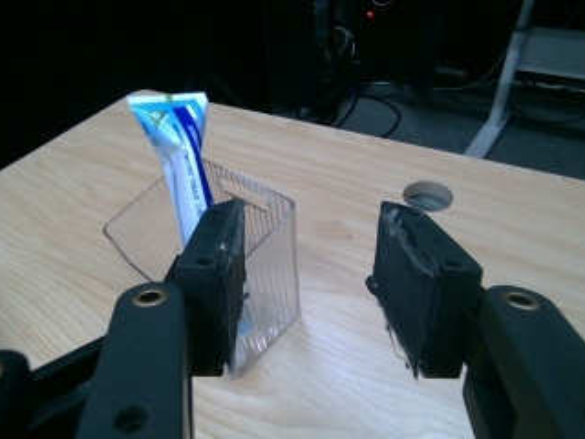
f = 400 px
distant one of the surface at x=214, y=225, the surface at x=384, y=160:
The surface at x=384, y=160
the surface at x=461, y=85 camera depth:
1931 mm
spatial distance the surface at x=461, y=85 to the surface at x=233, y=317:
2129 mm
depth at the surface at x=399, y=139:
1662 mm
measured depth of the surface at x=8, y=247:
425 mm
the surface at x=114, y=176 range from camera:
505 mm
camera-to-surface at x=233, y=317 distance:
84 mm
